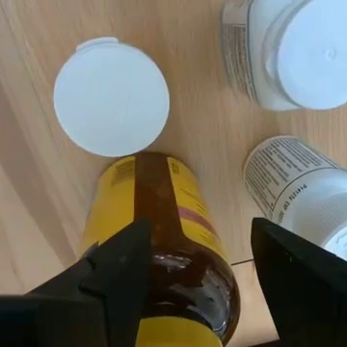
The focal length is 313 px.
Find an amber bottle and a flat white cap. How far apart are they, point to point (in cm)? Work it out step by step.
Amber bottle: pixel (159, 222), depth ≈ 12.8 cm
Flat white cap: pixel (111, 96), depth ≈ 12.0 cm
Gap in the image plane ≈ 5.3 cm
Depth gap = 12.8 - 12.0 = 0.8 cm
Total distance = √(gap in the image plane² + depth gap²) = √(5.3² + 0.8²) = 5.4 cm
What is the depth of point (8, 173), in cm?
24.8
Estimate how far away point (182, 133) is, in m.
0.20
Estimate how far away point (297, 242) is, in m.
0.08
